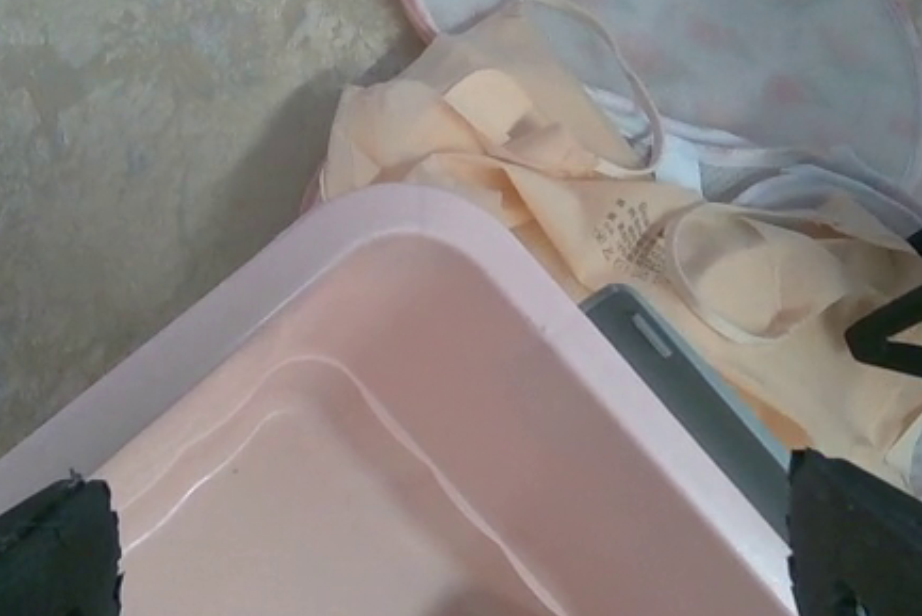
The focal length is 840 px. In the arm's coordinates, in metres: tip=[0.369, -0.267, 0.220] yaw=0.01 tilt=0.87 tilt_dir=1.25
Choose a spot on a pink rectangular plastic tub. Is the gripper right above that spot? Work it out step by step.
Pink rectangular plastic tub: pixel (405, 501)
Where the gripper would land: (233, 527)
Gap right in the picture ≈ 0.059 m
Gap up in the picture ≈ 0.009 m
Picture right, in the arm's axes = (cos(yaw), sin(yaw)) = (cos(0.01), sin(0.01)) = (1.000, 0.010)
Picture up, in the arm's axes = (-sin(yaw), cos(yaw)) = (-0.010, 1.000)
Move = gap right × picture right + gap up × picture up = 0.059 × (1.000, 0.010) + 0.009 × (-0.010, 1.000) = (0.059, 0.010) m
Goal = tip + move = (0.369, -0.267) + (0.059, 0.010) = (0.428, -0.257) m
Distance to move = √(0.059² + 0.010²) = 0.060 m
Lined up (within 0.02 m)? 0.060 ≥ 0.02, so no
